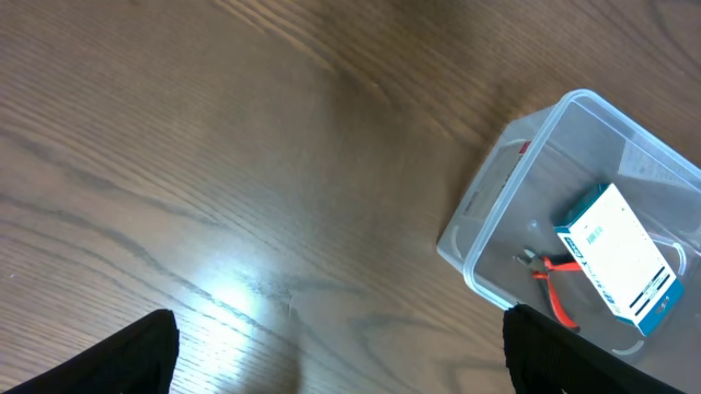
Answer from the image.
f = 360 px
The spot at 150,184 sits 33 centimetres from the camera.
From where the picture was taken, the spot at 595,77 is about 38 centimetres away.
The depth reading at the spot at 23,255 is 32 centimetres.
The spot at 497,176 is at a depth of 32 centimetres.
